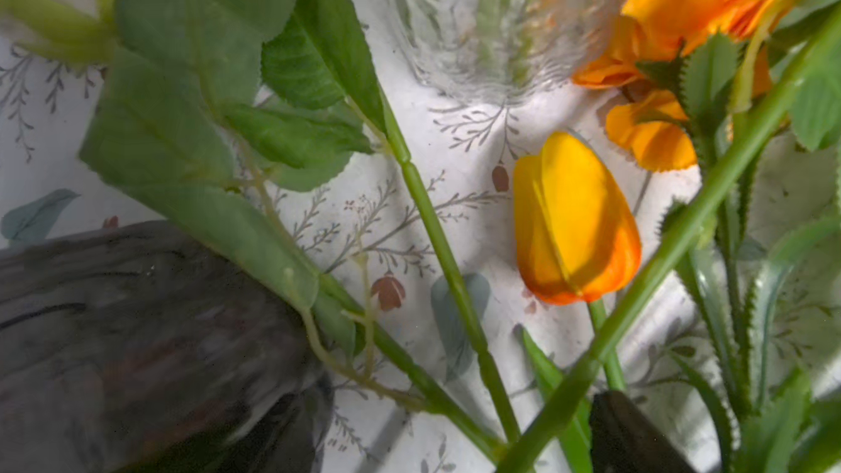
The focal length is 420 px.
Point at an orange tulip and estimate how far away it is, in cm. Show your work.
Location: (574, 222)
Edges: (516, 244), (623, 194)
Apparent size = sqrt((623 - 516)^2 + (244 - 194)^2) = 118 px
Actual size ≈ 3.2 cm
Distance = focal length * actual size / apparent size = 420 * 3.2 / 118 = 11.4 cm
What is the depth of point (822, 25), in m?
0.095
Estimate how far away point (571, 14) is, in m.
0.086
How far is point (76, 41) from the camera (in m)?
0.125
